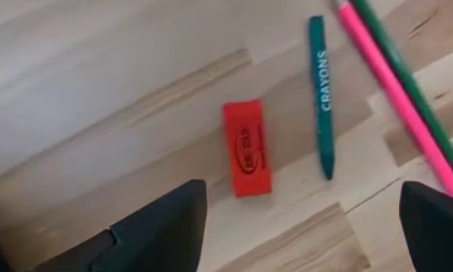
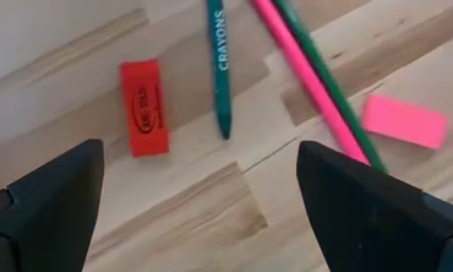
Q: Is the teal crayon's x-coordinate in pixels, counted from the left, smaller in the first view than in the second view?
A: no
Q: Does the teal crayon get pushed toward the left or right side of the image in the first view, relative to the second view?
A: right
